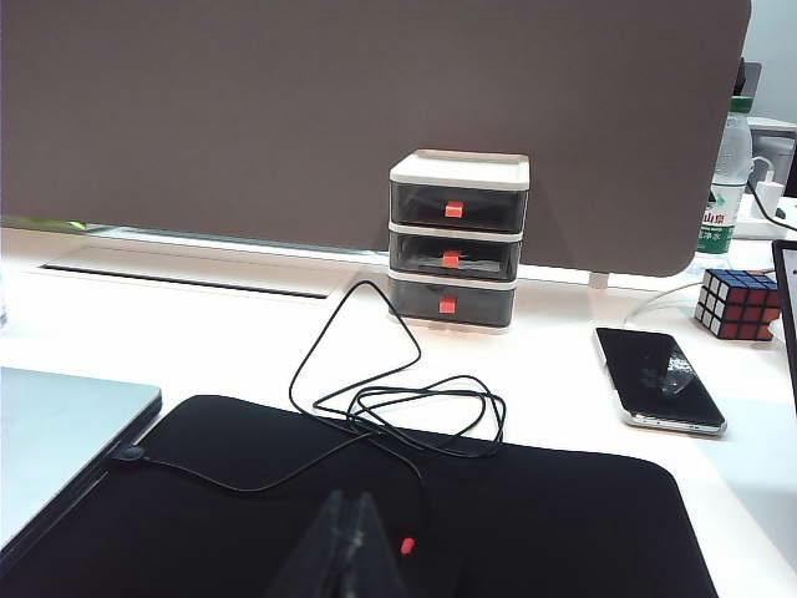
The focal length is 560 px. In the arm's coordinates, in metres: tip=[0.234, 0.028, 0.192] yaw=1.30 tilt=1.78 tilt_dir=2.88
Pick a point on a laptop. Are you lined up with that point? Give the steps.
Laptop: pixel (62, 422)
Going straight down, the gripper lands: below the image
Gap right in the image ≈ -0.216 m
Gap up in the image ≈ 0.245 m
Image right, in the arm's axes = (cos(yaw), sin(yaw)) = (cos(1.30), sin(1.30)) = (0.267, 0.964)
Image up, in the arm's axes = (-sin(yaw), cos(yaw)) = (-0.964, 0.267)
Move = gap right × image right + gap up × image up = -0.216 × (0.267, 0.964) + 0.245 × (-0.964, 0.267) = (-0.294, -0.143) m
Target = tip + move = (0.234, 0.028) + (-0.294, -0.143) = (-0.060, -0.115) m
Length of the move = √((-0.294)² + (-0.143)²) = 0.327 m
Lined up (within 0.02 m)? 0.327 ≥ 0.02, so no
